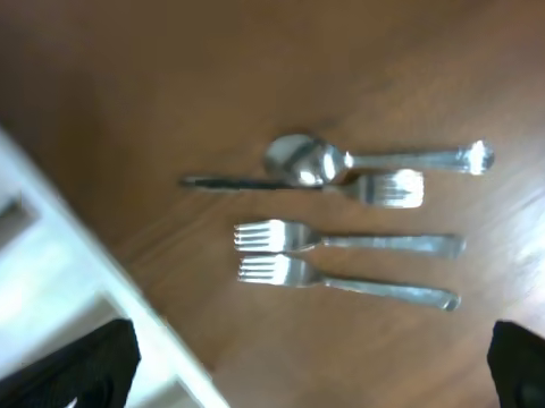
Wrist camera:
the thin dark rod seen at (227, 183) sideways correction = 7 cm to the left
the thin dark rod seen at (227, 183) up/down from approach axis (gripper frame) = 5 cm down
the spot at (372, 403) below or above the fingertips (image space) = below
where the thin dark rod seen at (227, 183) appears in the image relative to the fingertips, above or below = above
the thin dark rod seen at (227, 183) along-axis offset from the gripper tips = 22 cm
